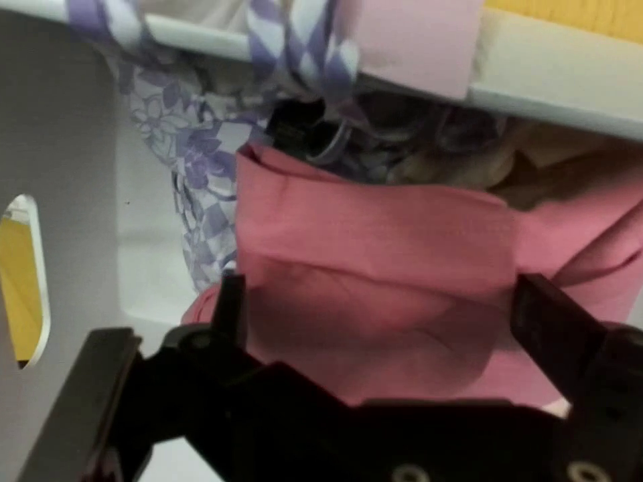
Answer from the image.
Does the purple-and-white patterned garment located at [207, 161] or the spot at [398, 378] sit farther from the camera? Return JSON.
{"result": "purple-and-white patterned garment located at [207, 161]"}
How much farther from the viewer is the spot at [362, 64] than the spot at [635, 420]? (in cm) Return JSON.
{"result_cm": 2}
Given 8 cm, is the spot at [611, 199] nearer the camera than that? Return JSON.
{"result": false}
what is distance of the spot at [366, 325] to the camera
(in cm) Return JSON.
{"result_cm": 16}
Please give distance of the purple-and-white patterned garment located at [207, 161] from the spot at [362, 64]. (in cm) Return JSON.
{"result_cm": 13}
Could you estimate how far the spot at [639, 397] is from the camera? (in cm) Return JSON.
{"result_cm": 9}
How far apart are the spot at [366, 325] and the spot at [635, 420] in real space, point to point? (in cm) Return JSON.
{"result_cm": 9}
